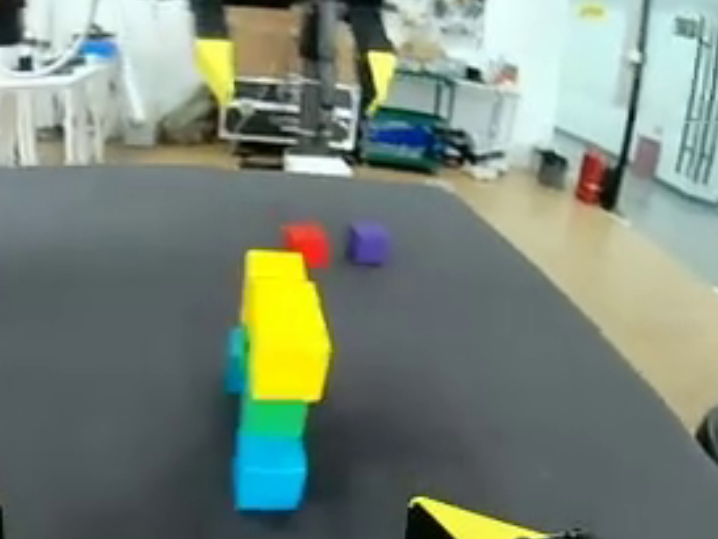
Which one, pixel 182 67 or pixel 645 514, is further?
pixel 182 67

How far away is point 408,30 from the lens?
4.501m

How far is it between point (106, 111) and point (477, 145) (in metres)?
3.064

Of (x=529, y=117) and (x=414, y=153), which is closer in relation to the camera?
(x=414, y=153)

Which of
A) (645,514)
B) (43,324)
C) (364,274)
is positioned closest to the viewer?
(645,514)

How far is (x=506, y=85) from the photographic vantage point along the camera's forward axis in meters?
4.699

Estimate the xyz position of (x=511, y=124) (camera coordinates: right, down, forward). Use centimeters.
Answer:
(144.0, -131.5, 488.0)

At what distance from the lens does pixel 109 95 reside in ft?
12.012

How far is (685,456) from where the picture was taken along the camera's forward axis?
33.9 centimetres

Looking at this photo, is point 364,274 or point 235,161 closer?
point 364,274

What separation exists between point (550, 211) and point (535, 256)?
110.9 cm

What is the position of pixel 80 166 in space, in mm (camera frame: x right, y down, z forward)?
(-379, -150, 695)

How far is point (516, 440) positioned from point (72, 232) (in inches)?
17.47

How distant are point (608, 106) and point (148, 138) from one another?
385.4 centimetres

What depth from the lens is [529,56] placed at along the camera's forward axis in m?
4.793

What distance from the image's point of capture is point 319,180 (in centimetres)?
77.5

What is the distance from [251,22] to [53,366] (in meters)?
4.016

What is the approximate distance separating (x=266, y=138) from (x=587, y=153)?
9.098ft

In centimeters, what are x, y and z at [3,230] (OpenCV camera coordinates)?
(-35.4, -4.6, 48.0)

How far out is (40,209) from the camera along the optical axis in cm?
54.4

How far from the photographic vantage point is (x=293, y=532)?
23.7 centimetres

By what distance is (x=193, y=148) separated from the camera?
12.819 ft

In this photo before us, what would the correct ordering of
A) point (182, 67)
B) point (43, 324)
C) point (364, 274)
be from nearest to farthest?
point (43, 324) → point (364, 274) → point (182, 67)
